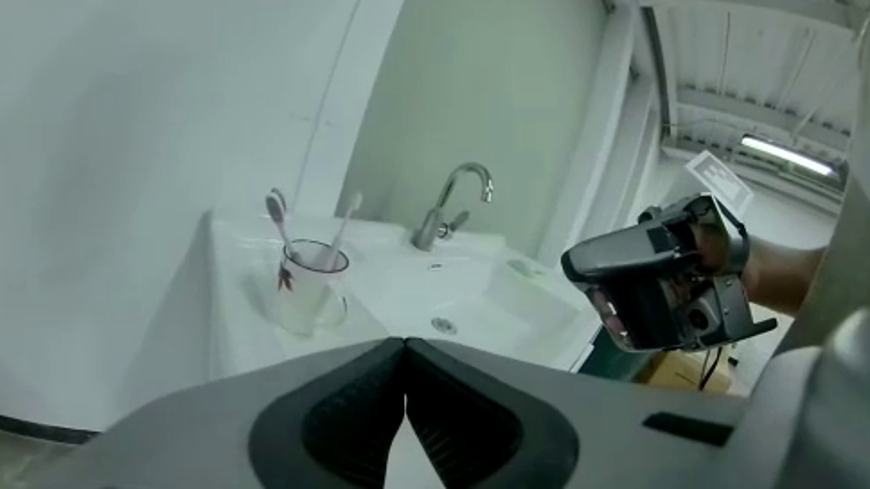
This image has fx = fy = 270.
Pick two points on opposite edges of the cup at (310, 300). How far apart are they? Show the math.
Actual size: about 11.1 cm
Opposite edges: (309, 335), (312, 242)
Apparent size = sqrt((312 - 309)^2 + (335 - 242)^2) = 93 px
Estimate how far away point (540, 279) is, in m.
0.813
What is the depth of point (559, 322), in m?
0.685
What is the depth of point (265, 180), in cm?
48.9
